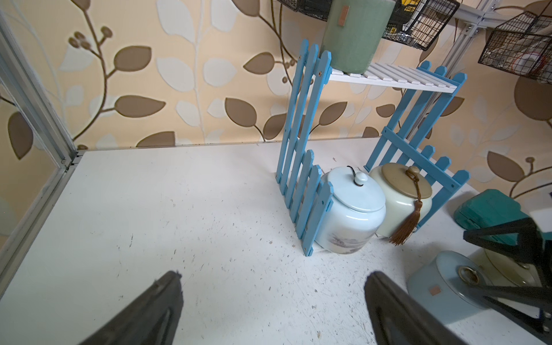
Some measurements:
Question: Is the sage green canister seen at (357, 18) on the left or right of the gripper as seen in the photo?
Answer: Right, as far as I can tell.

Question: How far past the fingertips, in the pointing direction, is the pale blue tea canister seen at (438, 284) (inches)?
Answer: About 5.0 in, forward only.

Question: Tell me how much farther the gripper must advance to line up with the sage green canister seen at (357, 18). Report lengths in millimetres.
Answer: The sage green canister seen at (357, 18): 231 mm.

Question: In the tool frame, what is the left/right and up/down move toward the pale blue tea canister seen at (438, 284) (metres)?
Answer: It's 0.249 m to the right and 0.190 m down in the gripper's frame.

